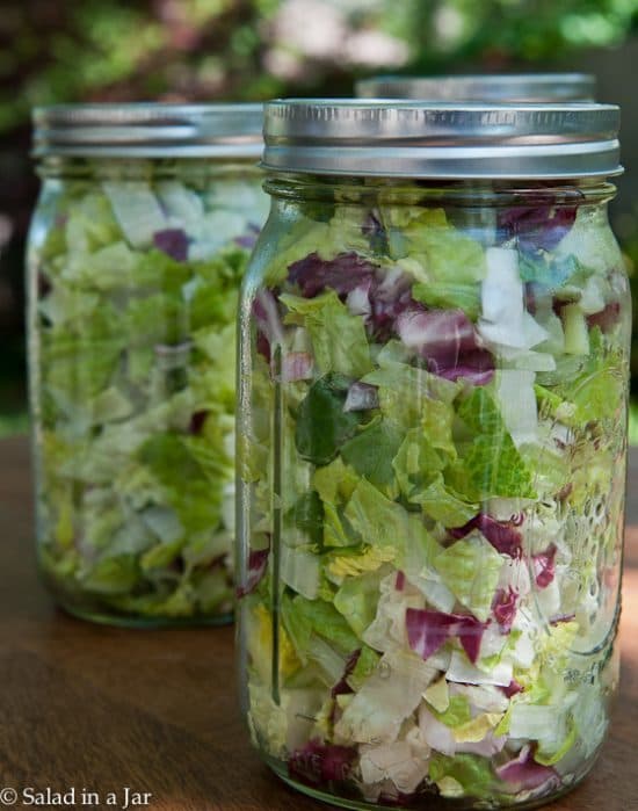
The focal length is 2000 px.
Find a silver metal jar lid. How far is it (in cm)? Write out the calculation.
Pixel: (440, 140)
Opposite edges: (266, 137), (617, 144)
Size in pixels = √((617 - 266)² + (144 - 137)²) = 351 px
Physical size ≈ 8.9 cm
Distance from the camera = focal length × physical size / size in pixels = 2000 × 8.9 / 351 = 50.7 cm
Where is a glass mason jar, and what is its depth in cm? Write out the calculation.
Pixel: (139, 352)
Opposite edges: (132, 623), (146, 105)
Size in pixels = √((146 - 132)² + (623 - 105)²) = 518 px
Physical size ≈ 17.1 cm
Distance from the camera = focal length × physical size / size in pixels = 2000 × 17.1 / 518 = 66.0 cm
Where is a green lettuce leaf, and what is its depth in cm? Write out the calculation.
Pixel: (488, 455)
Opposite edges: (473, 389), (498, 495)
Size in pixels = √((498 - 473)² + (495 - 389)²) = 109 px
Physical size ≈ 2.8 cm
Distance from the camera = focal length × physical size / size in pixels = 2000 × 2.8 / 109 = 51.4 cm
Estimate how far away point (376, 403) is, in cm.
51.6
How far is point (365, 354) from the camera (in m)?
0.515
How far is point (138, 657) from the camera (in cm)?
64.2
